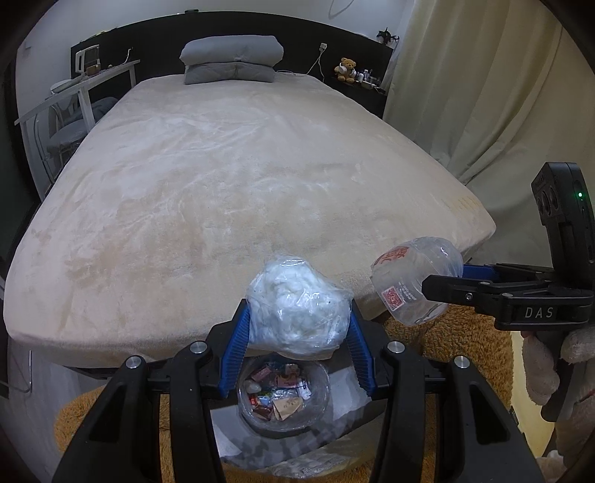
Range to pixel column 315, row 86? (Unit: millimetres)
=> It's about 1317 millimetres away.
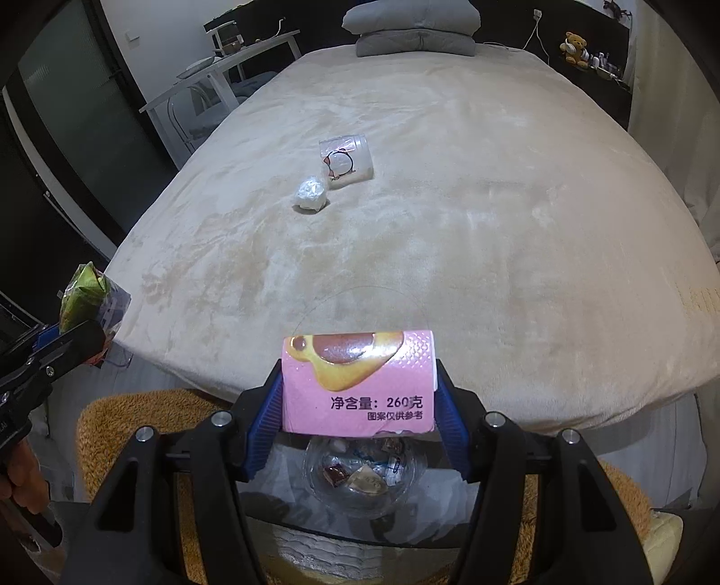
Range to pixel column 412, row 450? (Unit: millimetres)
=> It's about 498 millimetres away.
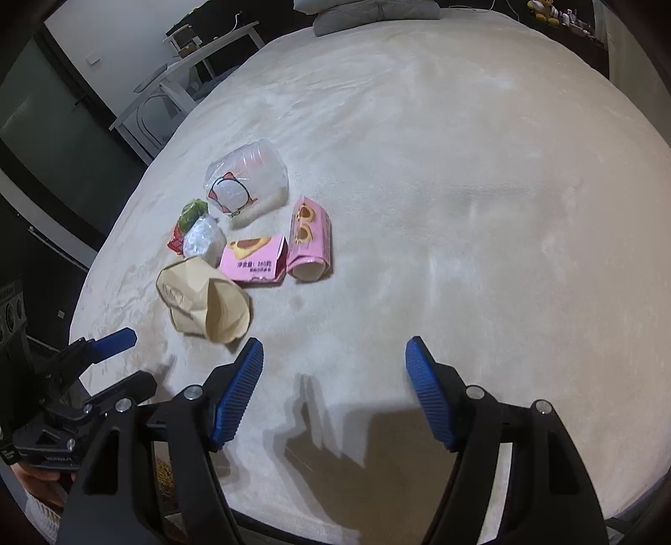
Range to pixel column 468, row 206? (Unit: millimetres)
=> It's about 189 millimetres away.
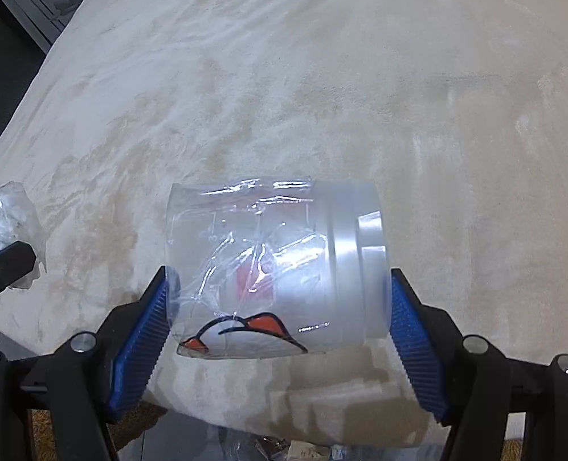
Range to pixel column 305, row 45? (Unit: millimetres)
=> It's about 348 millimetres away.
